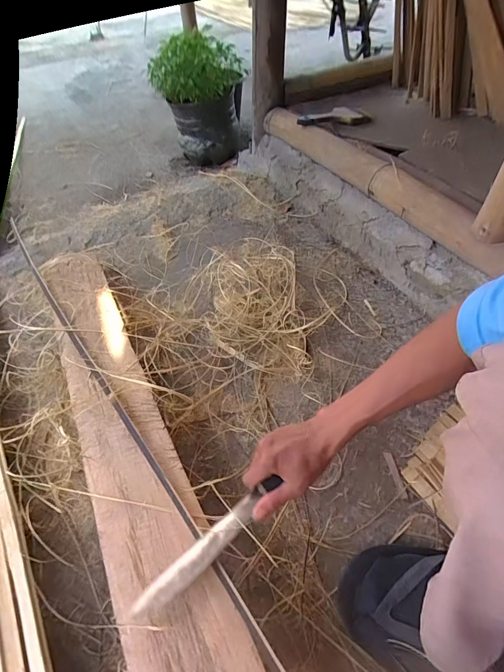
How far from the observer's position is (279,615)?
18.49 inches

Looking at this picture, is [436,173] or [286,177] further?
[286,177]

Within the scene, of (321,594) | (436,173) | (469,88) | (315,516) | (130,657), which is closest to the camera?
(130,657)

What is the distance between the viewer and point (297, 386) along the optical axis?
27.27 inches

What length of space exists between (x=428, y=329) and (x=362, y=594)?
1.123 ft

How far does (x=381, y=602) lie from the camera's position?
17.78 inches

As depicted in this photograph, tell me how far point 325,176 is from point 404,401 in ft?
2.47

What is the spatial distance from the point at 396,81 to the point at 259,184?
1.626 feet

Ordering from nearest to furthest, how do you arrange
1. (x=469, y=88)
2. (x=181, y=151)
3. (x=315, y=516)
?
1. (x=315, y=516)
2. (x=469, y=88)
3. (x=181, y=151)

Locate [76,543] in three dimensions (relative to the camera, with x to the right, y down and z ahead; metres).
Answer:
(-0.259, 0.307, 0.541)

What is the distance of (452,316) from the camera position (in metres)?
0.40

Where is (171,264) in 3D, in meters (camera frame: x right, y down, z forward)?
(-0.207, -0.183, 0.939)

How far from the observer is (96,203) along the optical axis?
1217mm

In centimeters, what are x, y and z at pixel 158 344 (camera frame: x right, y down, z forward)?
(-17.9, 1.6, 70.2)

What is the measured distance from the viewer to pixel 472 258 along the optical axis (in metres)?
0.69

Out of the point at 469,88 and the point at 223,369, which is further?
the point at 469,88

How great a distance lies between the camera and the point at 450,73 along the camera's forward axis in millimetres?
957

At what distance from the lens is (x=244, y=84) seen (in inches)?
51.73

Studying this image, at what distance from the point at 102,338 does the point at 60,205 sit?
788mm

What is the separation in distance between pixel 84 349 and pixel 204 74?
3.055 ft

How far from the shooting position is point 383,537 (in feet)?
1.73

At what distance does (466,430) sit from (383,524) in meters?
0.43

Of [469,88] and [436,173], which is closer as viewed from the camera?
[436,173]
